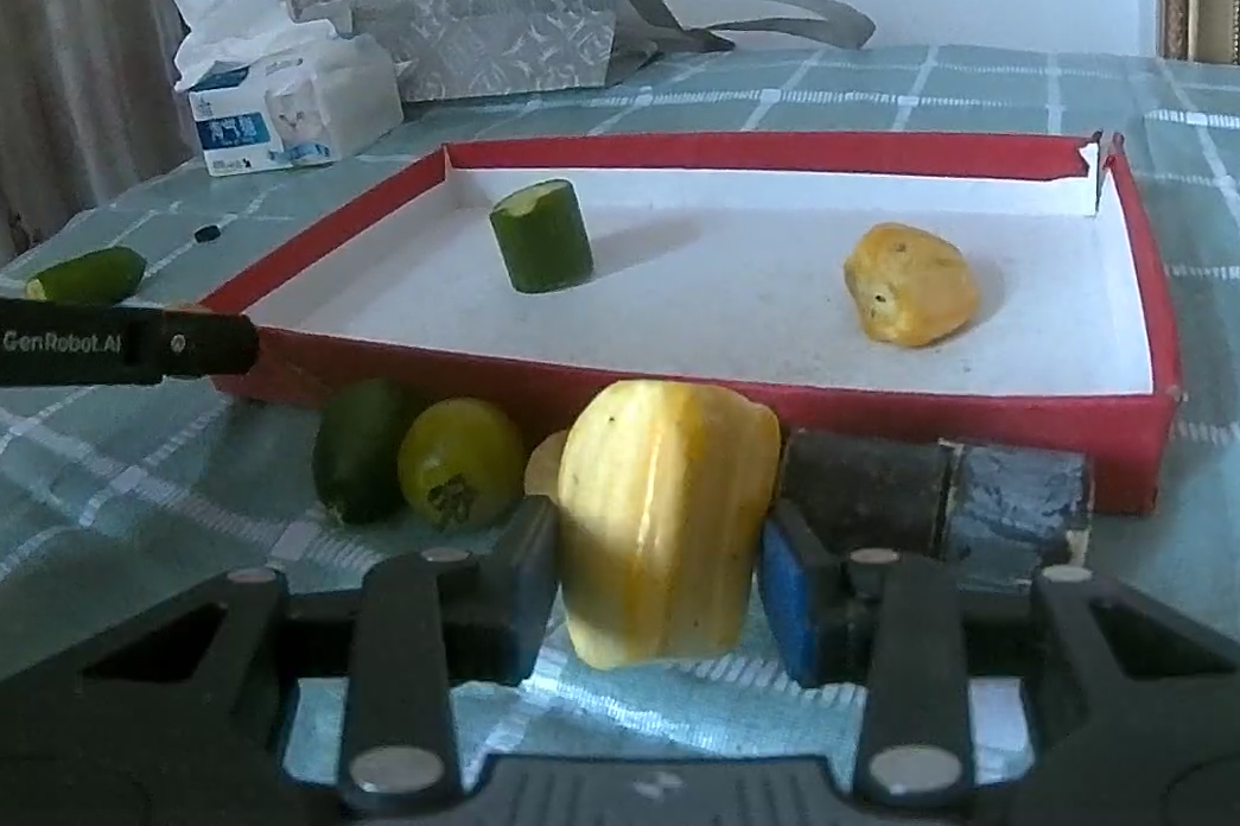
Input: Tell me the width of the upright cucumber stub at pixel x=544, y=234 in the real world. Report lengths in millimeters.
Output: Close to 33 millimetres.
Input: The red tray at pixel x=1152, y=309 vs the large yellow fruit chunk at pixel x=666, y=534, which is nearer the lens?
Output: The large yellow fruit chunk is closer to the camera.
